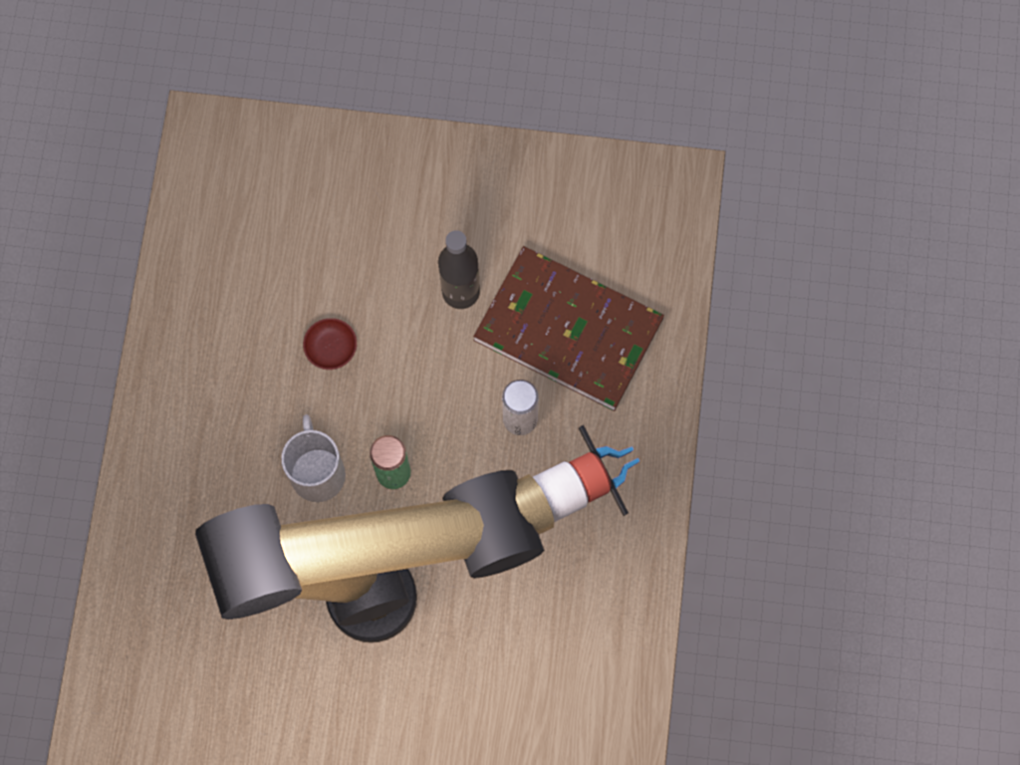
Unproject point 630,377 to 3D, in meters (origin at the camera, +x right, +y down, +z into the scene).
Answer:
(0.183, -0.008, 2.930)

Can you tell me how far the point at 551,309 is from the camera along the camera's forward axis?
116.55 inches

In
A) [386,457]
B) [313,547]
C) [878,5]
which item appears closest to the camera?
[313,547]

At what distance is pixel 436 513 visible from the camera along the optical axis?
2.442 m

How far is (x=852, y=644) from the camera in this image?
3.539m

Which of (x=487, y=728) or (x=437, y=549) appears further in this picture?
(x=487, y=728)

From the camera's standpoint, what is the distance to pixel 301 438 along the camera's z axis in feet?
9.308

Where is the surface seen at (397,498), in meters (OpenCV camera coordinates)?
(-0.169, 0.175, 2.904)

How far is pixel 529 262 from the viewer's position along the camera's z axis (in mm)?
2981

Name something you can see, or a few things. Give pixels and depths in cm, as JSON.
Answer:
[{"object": "can", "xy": [520, 406], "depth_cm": 280.3}, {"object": "mug", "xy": [313, 464], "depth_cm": 291.5}]

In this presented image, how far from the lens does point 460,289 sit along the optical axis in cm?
289.0

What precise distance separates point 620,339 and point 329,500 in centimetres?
50.6

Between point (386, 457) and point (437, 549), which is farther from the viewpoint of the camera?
point (386, 457)

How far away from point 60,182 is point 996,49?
1884 mm

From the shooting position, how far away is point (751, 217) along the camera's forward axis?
376.6cm

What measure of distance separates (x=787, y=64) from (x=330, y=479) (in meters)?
1.540

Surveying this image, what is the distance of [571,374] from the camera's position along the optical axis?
293.2cm

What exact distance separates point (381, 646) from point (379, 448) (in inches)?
11.81
